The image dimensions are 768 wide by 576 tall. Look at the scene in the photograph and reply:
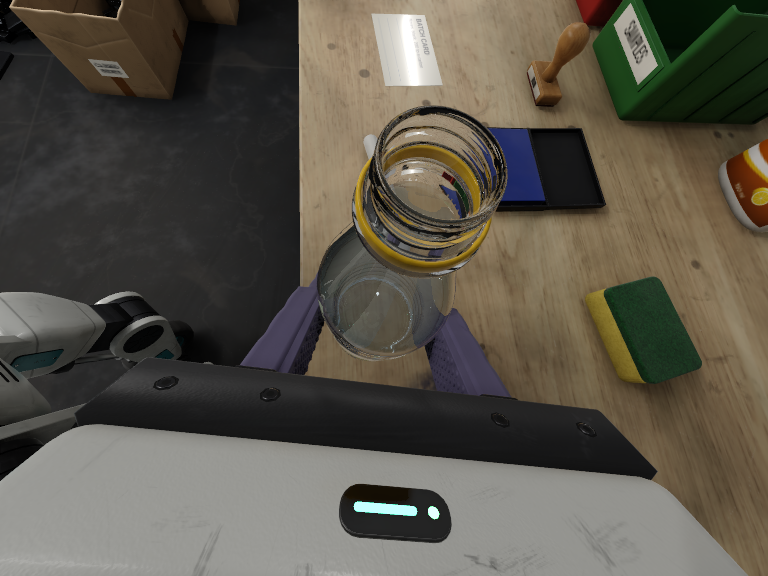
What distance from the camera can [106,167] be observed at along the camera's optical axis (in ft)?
4.010

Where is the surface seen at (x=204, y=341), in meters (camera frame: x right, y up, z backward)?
(-0.696, -0.207, -1.083)

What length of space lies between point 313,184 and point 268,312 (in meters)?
0.947

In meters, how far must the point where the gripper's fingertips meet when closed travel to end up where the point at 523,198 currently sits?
0.219

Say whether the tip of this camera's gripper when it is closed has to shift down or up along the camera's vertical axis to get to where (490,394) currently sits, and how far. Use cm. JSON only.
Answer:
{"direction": "down", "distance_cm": 3.7}

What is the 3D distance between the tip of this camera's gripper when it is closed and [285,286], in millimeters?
1049

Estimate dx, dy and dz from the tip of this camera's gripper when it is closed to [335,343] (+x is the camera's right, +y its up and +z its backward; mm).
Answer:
(-40, -52, -55)

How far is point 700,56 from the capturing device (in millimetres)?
301

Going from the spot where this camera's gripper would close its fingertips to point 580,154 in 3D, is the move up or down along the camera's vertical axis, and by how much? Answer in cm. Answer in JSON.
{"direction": "up", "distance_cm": 16.8}

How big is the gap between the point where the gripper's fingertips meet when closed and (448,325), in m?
0.079

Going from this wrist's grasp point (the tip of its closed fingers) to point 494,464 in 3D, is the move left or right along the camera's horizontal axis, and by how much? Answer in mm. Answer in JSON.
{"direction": "right", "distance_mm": 29}

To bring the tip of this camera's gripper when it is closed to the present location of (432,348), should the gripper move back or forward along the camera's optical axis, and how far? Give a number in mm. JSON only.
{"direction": "back", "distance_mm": 60}

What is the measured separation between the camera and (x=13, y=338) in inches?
17.01

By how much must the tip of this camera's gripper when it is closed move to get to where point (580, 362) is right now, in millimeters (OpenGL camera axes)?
(207, -76, -78)

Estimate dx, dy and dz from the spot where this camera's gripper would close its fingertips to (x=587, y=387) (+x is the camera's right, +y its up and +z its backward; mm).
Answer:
(210, -100, -72)

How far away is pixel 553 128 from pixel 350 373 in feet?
1.256

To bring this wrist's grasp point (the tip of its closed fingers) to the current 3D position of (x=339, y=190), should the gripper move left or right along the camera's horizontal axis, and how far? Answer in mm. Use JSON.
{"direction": "left", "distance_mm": 43}

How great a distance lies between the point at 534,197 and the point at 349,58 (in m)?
0.291

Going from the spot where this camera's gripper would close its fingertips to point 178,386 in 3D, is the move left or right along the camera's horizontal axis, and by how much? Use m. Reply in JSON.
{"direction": "left", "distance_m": 0.043}

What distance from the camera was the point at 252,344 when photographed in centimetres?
110.0
